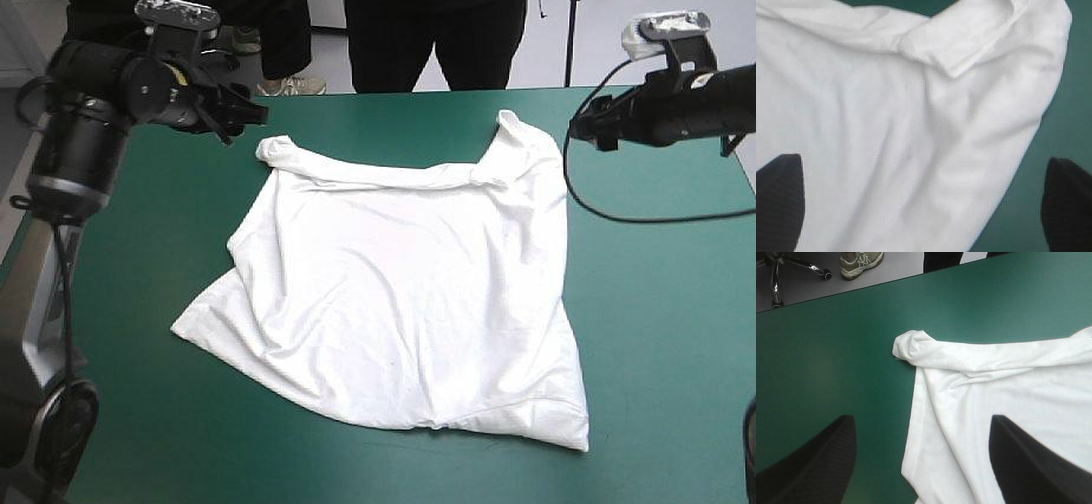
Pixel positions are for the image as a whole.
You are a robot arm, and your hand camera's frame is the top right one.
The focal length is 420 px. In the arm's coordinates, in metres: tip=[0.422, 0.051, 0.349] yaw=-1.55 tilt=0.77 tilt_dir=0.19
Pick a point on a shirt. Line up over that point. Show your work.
Shirt: at (819, 103)
Going straight down, the gripper lands at: (967, 229)
Gap right in the picture ≈ -0.149 m
Gap up in the picture ≈ 0.120 m
Picture right, in the arm's axes = (cos(yaw), sin(yaw)) = (cos(-1.55), sin(-1.55)) = (0.021, -1.000)
Picture up, in the arm's axes = (-sin(yaw), cos(yaw)) = (1.000, 0.021)
Move = gap right × picture right + gap up × picture up = -0.149 × (0.021, -1.000) + 0.120 × (1.000, 0.021) = (0.117, 0.152) m
Goal = tip + move = (0.422, 0.051) + (0.117, 0.152) = (0.539, 0.203) m
Distance to move = √(0.117² + 0.152²) = 0.192 m
Lined up before moving (within 0.02 m)? 0.192 ≥ 0.02, so no
